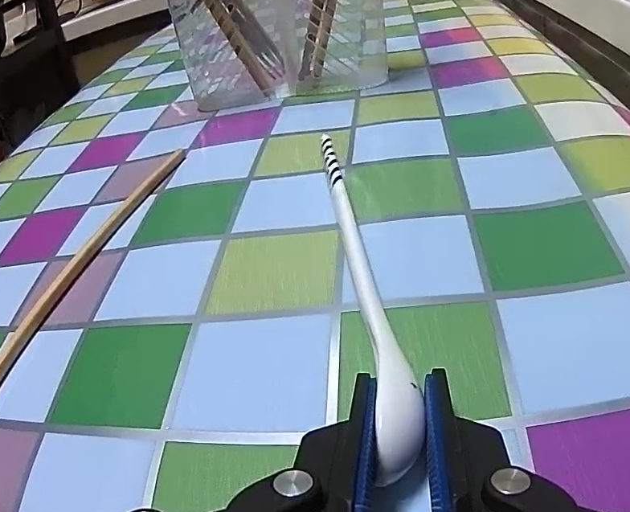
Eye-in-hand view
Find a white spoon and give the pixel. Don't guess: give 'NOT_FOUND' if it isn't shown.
(x=366, y=290)

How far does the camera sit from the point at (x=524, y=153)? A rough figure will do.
22 centimetres.

